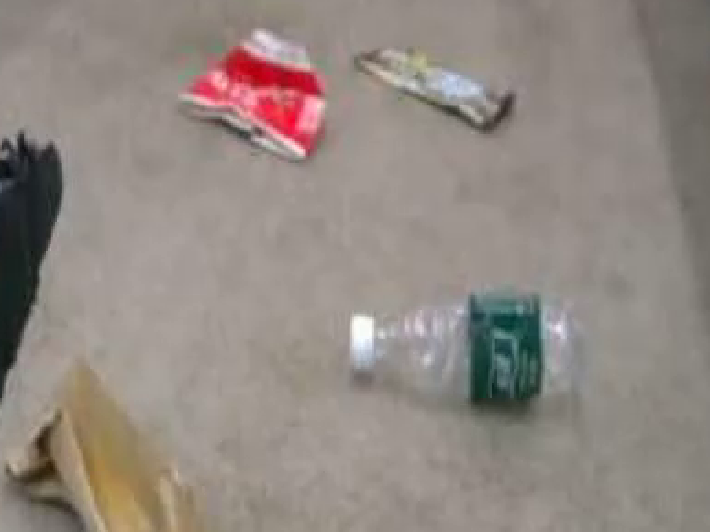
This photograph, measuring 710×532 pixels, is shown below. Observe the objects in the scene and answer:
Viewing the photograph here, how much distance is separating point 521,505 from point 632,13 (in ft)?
2.807

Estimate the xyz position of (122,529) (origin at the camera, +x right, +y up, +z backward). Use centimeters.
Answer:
(-14.0, -11.7, -54.2)

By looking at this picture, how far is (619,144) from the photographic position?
3.338ft

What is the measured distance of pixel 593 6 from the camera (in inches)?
52.00

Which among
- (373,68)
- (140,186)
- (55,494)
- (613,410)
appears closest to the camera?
(55,494)

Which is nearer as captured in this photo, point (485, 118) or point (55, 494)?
point (55, 494)

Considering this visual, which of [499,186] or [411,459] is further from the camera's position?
[499,186]

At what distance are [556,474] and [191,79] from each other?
58.9cm

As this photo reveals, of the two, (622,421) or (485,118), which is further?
(485,118)

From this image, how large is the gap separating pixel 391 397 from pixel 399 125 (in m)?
0.370

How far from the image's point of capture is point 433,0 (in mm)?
1291

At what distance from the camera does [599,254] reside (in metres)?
0.858

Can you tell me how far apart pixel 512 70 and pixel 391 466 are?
603 millimetres

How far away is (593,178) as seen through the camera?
959mm

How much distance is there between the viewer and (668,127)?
105.7 cm

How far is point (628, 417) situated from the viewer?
0.703m

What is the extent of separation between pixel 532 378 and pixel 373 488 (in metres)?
0.137

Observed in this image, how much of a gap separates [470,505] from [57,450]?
0.277 metres

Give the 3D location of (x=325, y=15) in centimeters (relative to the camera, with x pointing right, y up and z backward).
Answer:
(-4.1, 26.0, -121.4)

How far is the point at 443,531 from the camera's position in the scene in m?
0.611

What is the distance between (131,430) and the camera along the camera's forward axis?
1.876 feet

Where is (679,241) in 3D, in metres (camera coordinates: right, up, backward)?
(0.322, 0.020, -0.885)

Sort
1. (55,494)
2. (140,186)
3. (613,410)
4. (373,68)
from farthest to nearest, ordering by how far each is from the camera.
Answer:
(373,68) > (140,186) > (613,410) > (55,494)
